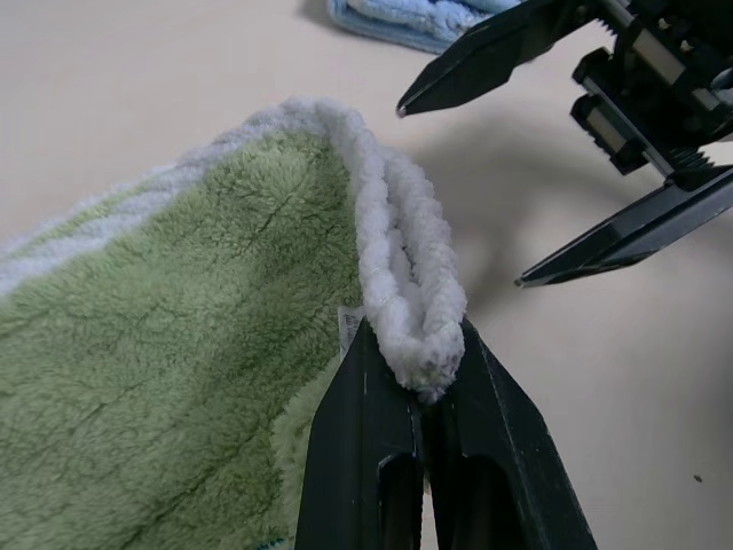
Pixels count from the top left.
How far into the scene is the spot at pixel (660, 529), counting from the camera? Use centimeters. 13.9 cm.
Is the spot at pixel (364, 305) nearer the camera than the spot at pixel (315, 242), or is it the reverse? The spot at pixel (364, 305).
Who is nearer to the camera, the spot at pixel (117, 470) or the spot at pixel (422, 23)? The spot at pixel (117, 470).
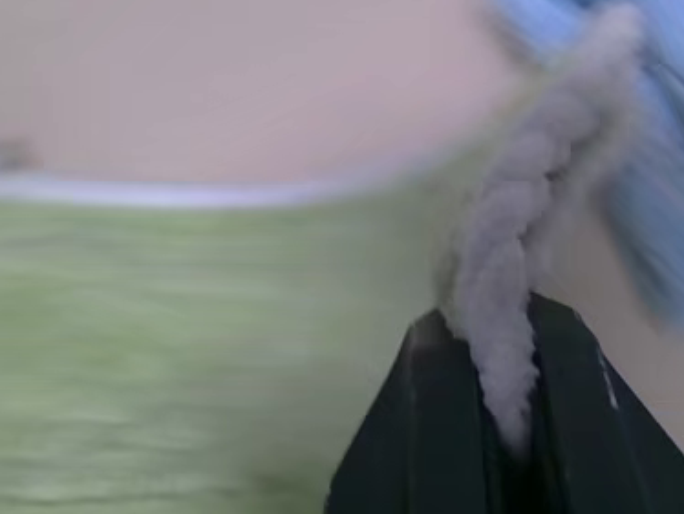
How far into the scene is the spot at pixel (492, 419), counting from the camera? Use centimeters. 6.8 cm.
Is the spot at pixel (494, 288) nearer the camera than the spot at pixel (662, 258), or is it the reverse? The spot at pixel (494, 288).
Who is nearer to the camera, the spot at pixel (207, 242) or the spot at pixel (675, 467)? The spot at pixel (675, 467).
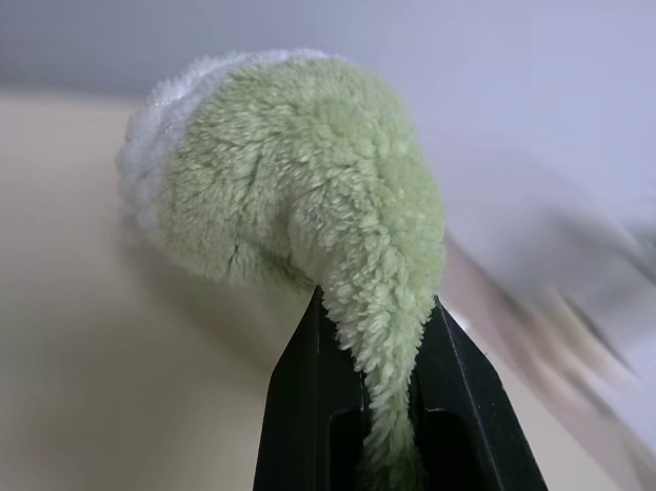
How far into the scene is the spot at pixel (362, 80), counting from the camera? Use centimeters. 8.5 cm.
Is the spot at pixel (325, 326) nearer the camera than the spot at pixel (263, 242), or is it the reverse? The spot at pixel (325, 326).
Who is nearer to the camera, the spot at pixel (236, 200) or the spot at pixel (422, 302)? The spot at pixel (422, 302).
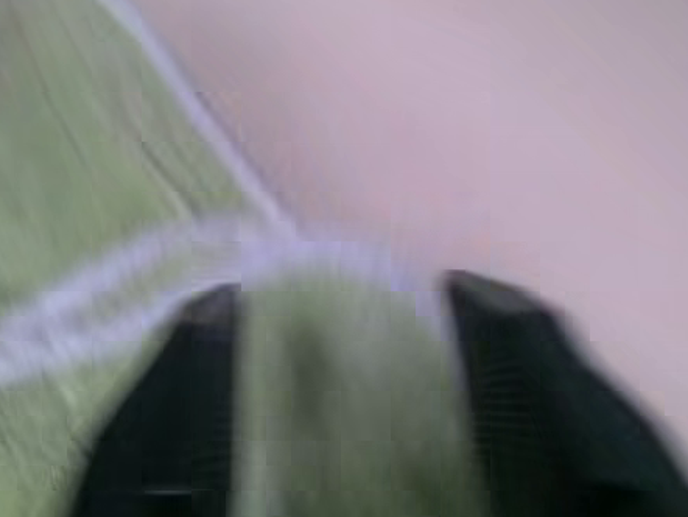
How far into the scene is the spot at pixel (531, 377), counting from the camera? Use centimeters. 7.3 cm.
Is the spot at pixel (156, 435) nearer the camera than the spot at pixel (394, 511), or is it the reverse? The spot at pixel (156, 435).
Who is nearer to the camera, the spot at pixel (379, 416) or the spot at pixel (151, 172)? The spot at pixel (379, 416).
